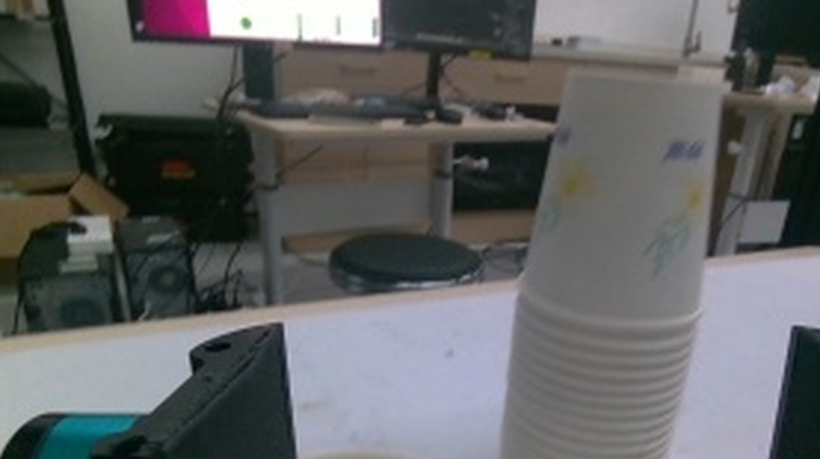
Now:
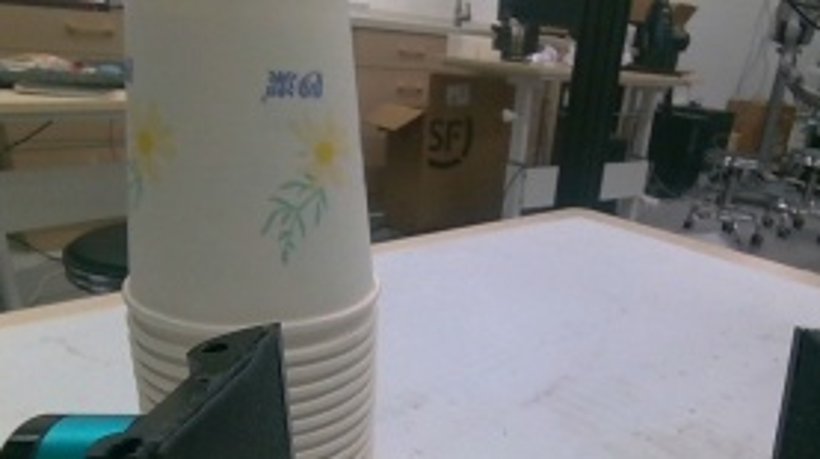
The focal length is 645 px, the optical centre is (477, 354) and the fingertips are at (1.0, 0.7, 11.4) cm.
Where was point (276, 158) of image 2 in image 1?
[663, 201]
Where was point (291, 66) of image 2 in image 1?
[685, 137]
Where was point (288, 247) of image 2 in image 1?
[659, 266]
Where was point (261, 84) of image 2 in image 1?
[664, 150]
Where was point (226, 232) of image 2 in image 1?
[618, 252]
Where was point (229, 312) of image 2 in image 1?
[605, 310]
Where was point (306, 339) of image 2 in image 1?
[656, 335]
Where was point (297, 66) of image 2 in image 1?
[689, 137]
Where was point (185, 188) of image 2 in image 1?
[594, 220]
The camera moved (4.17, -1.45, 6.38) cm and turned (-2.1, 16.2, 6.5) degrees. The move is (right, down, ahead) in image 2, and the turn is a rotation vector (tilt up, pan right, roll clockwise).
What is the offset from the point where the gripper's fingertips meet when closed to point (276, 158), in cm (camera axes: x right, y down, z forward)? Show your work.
Match in image 1: (663, 201)
Lens distortion: small
Without the rotation = (663, 201) rotated by (2.1, -16.2, -6.5) degrees = (458, 172)
Shift in x = 458 − 276 = 182 px
Pixels from centre = 458 − 477 = -19 px
Depth = (focal length × move right − pixels from centre × move ahead) ÷ shift = (645 × 4.17 − (-19) × 6.38) ÷ 182 = (2689.65 − (-121.22)) ÷ 182 = 2810.87 ÷ 182 = 15.4 cm
Right of the camera = (x − centre x) × depth ÷ focal length = (276 − 477) × 15.4 ÷ 645 = -4.8 cm
Down from the camera = (y − centre y) × depth ÷ focal length = (158 − 354) × 15.4 ÷ 645 = -4.7 cm
Offset = (right, down, depth) − fingertips = (-4.8, -4.7, 15.4) − (1.0, 0.7, 11.4) = (-5.8, -5.4, 4.0) cm
Is that point where the fingertips would close? no
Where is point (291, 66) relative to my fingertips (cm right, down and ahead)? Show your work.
Match in image 1: (685, 137)
Lens distortion: small
Without the rotation = (685, 137) rotated by (2.1, -16.2, -6.5) degrees = (472, 109)
Shift in x = 472 − 291 = 181 px
Pixels from centre = 472 − 477 = -5 px
Depth = (focal length × move right − pixels from centre × move ahead) ÷ shift = (645 × 4.17 − (-5) × 6.38) ÷ 181 = (2689.65 − (-31.9)) ÷ 181 = 2721.55 ÷ 181 = 15.0 cm
Right of the camera = (x − centre x) × depth ÷ focal length = (291 − 477) × 15.0 ÷ 645 = -4.3 cm
Down from the camera = (y − centre y) × depth ÷ focal length = (66 − 354) × 15.0 ÷ 645 = -6.7 cm
Offset = (right, down, depth) − fingertips = (-4.3, -6.7, 15.0) − (1.0, 0.7, 11.4) = (-5.3, -7.4, 3.6) cm
Is that point where the fingertips would close? no
